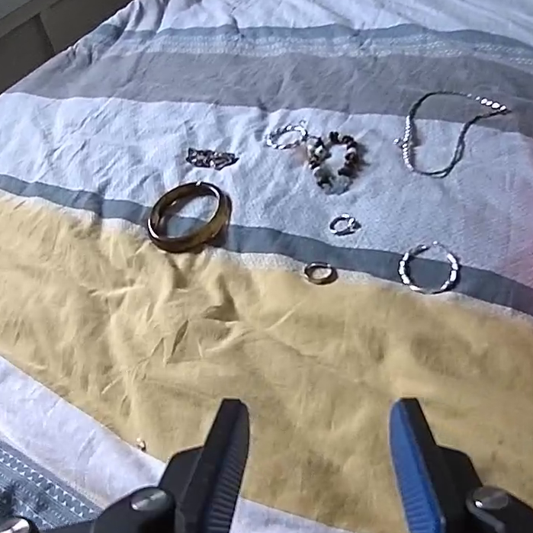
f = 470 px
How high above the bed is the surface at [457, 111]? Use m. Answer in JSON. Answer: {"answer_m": 0.000}
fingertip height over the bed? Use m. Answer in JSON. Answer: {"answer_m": 0.129}
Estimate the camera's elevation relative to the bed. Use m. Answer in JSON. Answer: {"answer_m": 0.252}
